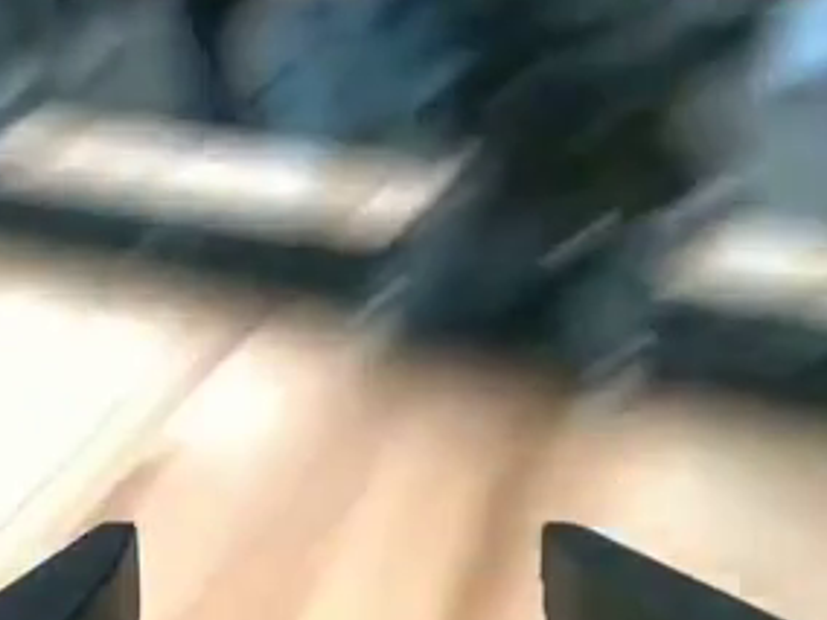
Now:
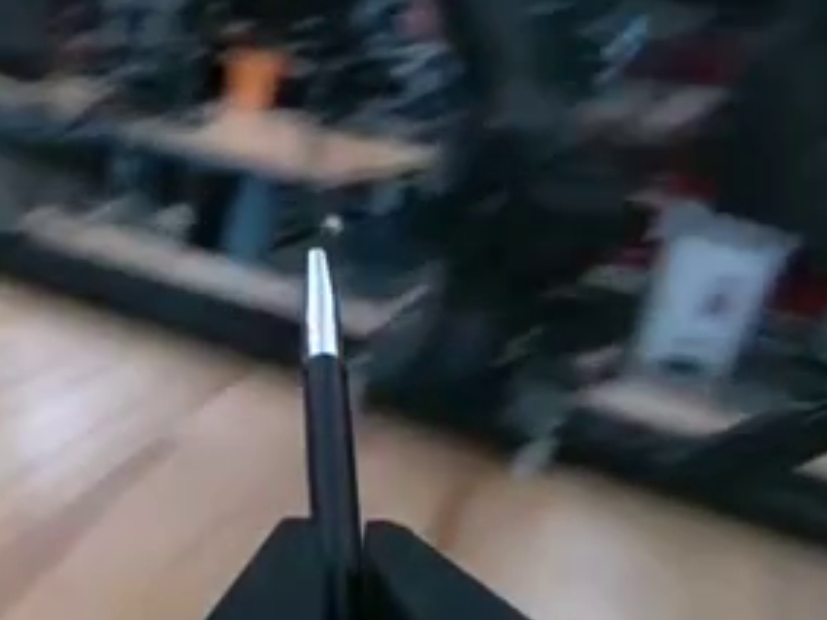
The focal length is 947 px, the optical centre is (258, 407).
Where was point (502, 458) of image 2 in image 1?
[580, 391]
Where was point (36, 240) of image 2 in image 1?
[7, 184]
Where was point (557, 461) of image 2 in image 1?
[656, 380]
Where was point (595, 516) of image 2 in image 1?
[703, 465]
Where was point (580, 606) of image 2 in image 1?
out of view
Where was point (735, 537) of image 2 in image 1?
out of view
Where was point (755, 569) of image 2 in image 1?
out of view
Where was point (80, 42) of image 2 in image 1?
out of view
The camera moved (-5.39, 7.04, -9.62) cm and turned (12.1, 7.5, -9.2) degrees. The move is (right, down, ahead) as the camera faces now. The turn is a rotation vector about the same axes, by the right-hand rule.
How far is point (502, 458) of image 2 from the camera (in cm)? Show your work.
Same point in image 1: (580, 391)
Lens distortion: small
Without the rotation = (580, 391) rotated by (-12.1, -7.5, 9.2) degrees = (435, 632)
Disparity in y = 632 − 458 = 174 px
Pixels from centre = 632 − 407 = 225 px
Depth = (focal length × move down − pixels from centre × move ahead) ÷ disparity = (947 × 7.04 − 225 × (-9.62)) ÷ 174 = (6666.88 − (-2164.5)) ÷ 174 = 8831.38 ÷ 174 = 50.8 cm
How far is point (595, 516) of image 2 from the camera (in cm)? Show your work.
Same point in image 1: (703, 465)
Lens distortion: small
Without the rotation = (703, 465) rotated by (-12.1, -7.5, 9.2) degrees = (545, 724)
Disparity in y = 724 − 516 = 208 px
Pixels from centre = 724 − 407 = 317 px
Depth = (focal length × move down − pixels from centre × move ahead) ÷ disparity = (947 × 7.04 − 317 × (-9.62)) ÷ 208 = (6666.88 − (-3049.54)) ÷ 208 = 9716.42 ÷ 208 = 46.7 cm
